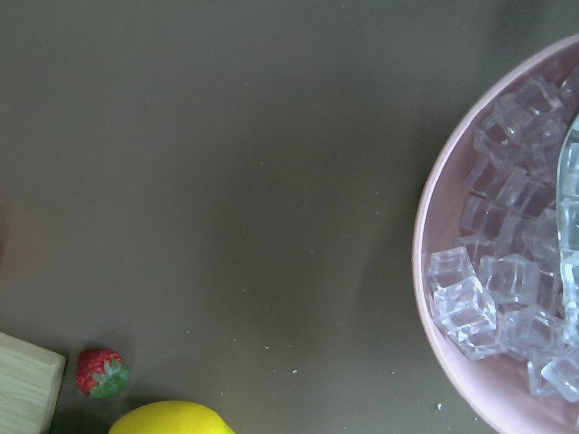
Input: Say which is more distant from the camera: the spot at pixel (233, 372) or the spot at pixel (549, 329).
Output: spot at pixel (233, 372)
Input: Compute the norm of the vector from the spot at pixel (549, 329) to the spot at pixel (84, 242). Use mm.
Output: 296
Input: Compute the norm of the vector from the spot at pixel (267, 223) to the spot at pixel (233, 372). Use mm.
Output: 108
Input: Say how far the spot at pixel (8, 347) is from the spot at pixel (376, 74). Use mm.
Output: 314
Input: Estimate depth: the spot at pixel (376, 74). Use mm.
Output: 290
